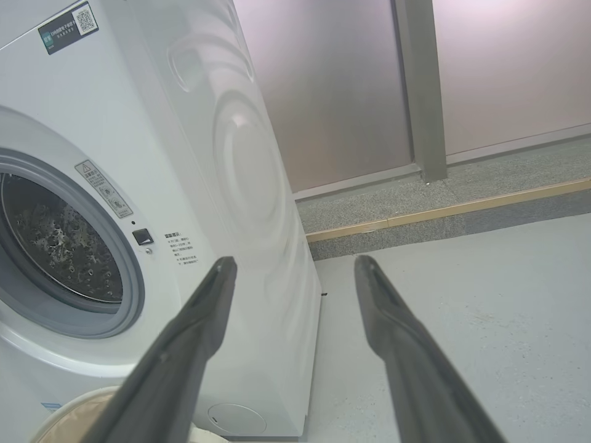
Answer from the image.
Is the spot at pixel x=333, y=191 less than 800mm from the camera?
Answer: No
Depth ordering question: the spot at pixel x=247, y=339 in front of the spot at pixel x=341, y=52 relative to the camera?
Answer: Yes
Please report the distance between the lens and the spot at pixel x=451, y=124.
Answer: Approximately 1192mm
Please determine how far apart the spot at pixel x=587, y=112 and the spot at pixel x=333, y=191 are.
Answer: Approximately 1015mm
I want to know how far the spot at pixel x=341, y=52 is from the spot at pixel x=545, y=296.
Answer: Approximately 1045mm
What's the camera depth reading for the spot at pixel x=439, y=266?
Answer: Approximately 913mm
